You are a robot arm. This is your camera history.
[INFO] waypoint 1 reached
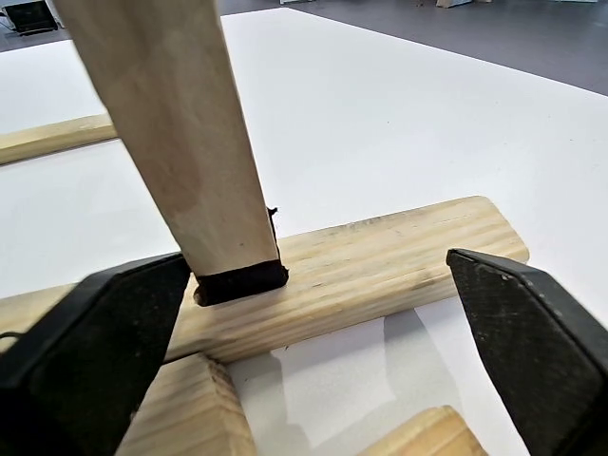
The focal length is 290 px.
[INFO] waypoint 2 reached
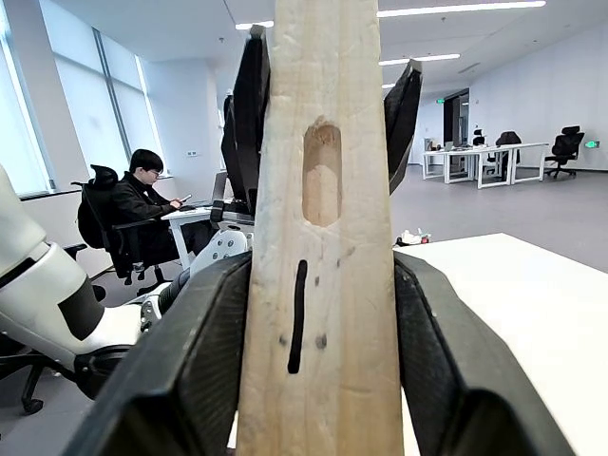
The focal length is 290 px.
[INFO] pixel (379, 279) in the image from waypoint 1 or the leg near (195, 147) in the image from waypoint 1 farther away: Pixel (379, 279) in the image from waypoint 1.
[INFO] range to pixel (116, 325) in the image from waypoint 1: 63mm.
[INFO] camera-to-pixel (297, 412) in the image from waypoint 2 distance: 72mm.
